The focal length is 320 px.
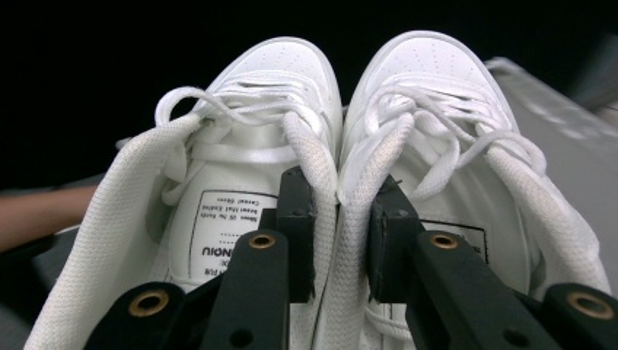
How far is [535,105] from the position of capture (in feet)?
1.314

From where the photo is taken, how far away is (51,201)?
41.4 centimetres

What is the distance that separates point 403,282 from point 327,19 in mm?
761

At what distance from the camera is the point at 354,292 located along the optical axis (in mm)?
90

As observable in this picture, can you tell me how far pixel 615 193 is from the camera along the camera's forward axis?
1.140 feet

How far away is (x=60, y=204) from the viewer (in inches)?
16.34

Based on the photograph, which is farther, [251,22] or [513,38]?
[513,38]

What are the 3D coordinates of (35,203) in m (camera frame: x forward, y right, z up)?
(0.407, -0.353, -0.037)

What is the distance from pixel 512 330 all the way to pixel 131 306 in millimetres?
62

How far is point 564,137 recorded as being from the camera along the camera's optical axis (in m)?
0.384

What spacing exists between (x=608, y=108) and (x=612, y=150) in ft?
1.380

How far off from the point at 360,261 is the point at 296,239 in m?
0.023

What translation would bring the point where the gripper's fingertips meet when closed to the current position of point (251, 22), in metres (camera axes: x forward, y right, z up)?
(0.555, -0.129, 0.328)

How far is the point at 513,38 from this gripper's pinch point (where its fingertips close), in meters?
1.075

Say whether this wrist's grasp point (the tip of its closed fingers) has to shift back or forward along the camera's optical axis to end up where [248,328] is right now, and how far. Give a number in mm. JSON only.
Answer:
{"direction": "back", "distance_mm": 64}

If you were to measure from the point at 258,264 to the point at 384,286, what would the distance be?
0.115 feet

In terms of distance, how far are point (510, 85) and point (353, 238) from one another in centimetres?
43.4

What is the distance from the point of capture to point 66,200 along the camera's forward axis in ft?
1.378

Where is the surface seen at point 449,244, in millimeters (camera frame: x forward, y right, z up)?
(71, 32, -16)

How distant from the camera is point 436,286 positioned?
0.061 meters

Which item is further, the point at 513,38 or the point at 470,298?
the point at 513,38

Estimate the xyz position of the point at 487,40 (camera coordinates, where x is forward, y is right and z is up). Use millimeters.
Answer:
(924, 527, 395)

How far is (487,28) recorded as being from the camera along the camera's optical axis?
2.959ft

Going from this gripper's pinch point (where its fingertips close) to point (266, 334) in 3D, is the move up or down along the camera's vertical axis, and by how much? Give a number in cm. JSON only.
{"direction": "down", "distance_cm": 1.8}

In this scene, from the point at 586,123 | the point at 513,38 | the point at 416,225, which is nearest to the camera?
the point at 416,225

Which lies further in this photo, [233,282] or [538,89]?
[538,89]

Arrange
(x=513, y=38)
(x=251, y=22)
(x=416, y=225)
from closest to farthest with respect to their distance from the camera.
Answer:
1. (x=416, y=225)
2. (x=251, y=22)
3. (x=513, y=38)
